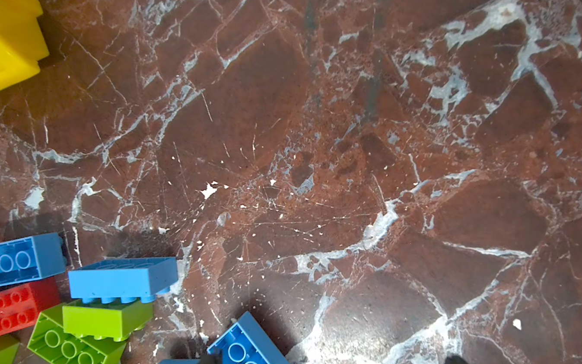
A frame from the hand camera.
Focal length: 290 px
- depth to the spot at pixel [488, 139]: 186 millimeters
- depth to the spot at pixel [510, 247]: 182 millimeters
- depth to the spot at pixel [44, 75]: 273 millimeters
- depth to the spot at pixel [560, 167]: 174 millimeters
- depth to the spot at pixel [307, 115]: 218 millimeters
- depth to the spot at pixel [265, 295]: 226 millimeters
